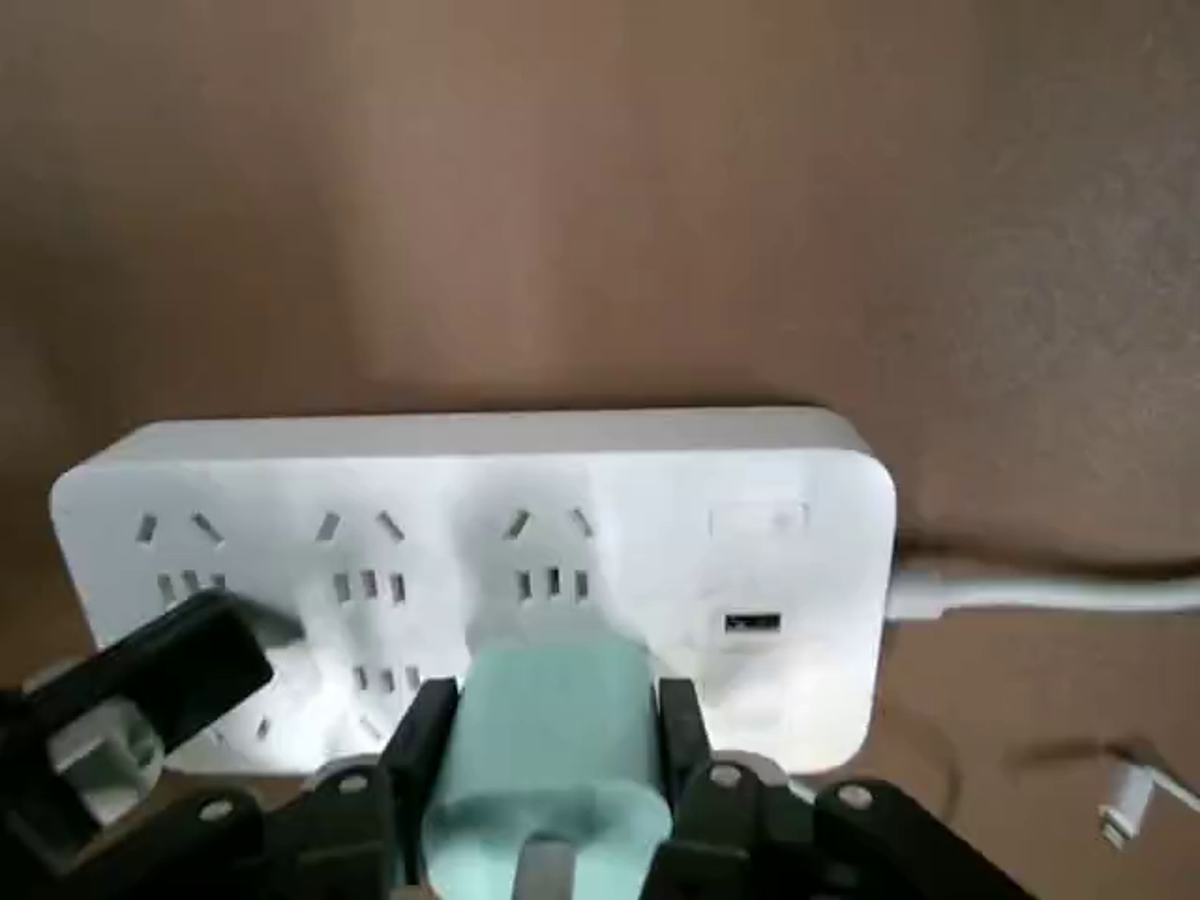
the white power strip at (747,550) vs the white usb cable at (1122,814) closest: the white power strip
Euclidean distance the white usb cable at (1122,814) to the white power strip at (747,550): 13.8 centimetres
